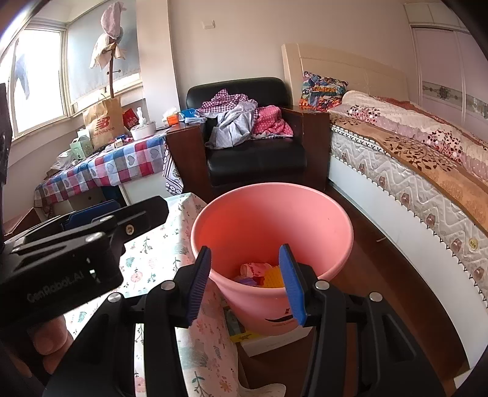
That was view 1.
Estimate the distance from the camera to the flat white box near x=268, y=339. 37.2 centimeters
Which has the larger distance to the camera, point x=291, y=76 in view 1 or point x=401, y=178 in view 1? point x=291, y=76 in view 1
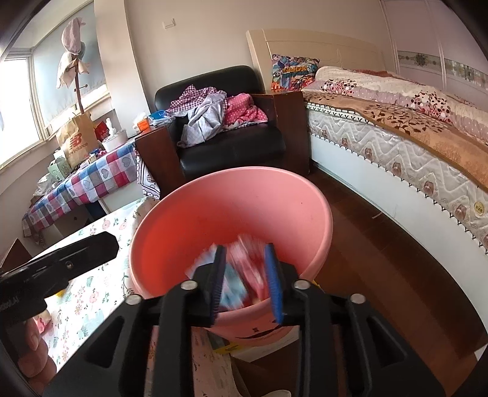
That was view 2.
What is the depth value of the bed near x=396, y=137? 47.1 centimeters
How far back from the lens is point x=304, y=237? 23.5 centimeters
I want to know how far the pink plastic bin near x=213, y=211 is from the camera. 29.3 centimeters
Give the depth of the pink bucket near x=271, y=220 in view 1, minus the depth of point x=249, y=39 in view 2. -76.1 centimeters
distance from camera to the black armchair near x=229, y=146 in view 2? 93.0 centimeters
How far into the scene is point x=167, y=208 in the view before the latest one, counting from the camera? 11.7 centimeters
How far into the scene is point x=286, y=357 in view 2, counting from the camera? 39.7 centimeters
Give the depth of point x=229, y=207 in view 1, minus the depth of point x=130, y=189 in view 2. -59.6 centimeters
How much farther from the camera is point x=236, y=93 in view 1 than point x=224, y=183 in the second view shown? 97.1 centimeters
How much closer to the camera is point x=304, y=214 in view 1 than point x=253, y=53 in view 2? 86.2 centimeters
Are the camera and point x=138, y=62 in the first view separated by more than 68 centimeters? yes
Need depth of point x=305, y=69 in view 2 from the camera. 113.1 centimeters
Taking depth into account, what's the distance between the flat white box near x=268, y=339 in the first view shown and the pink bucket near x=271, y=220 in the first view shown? 30.7 centimeters
